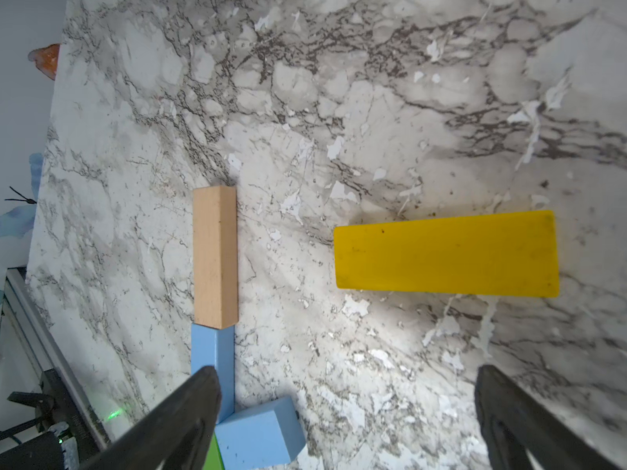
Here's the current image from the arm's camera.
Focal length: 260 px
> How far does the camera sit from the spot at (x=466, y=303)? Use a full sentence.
In this image, the depth of the spot at (x=466, y=303) is roughly 11.5 cm.
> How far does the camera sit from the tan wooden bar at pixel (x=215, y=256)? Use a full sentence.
In this image, the depth of the tan wooden bar at pixel (x=215, y=256) is roughly 18.6 cm.
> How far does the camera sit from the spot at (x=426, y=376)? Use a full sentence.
In this image, the depth of the spot at (x=426, y=376) is roughly 12.5 cm.
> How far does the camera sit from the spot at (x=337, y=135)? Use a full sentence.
In this image, the depth of the spot at (x=337, y=135) is roughly 15.0 cm.
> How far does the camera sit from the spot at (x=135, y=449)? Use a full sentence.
In this image, the depth of the spot at (x=135, y=449) is roughly 6.7 cm.
